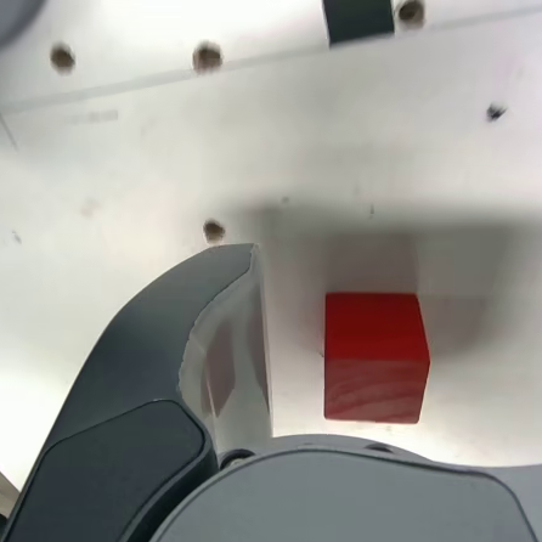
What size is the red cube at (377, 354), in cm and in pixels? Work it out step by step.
True size ≈ 5.3 cm
Endpoints: (377, 294), (377, 421)
Size in the image = 421 − 294 = 127 px
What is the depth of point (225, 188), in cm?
18.5
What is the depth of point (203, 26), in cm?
15.0
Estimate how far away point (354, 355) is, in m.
0.181
